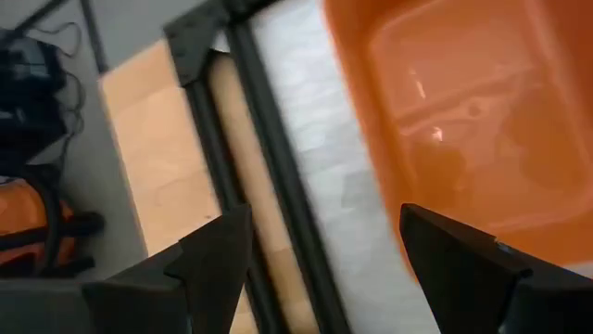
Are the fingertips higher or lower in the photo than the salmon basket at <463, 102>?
In the photo, the fingertips appear lower than the salmon basket at <463, 102>.
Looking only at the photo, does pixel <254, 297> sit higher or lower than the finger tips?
Pixel <254, 297> is lower in the photo.
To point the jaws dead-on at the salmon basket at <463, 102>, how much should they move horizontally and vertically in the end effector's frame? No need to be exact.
4 in right and 1 in up to line up with the salmon basket at <463, 102>.
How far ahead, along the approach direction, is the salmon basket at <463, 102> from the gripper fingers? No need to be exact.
5 in from the fingertips.
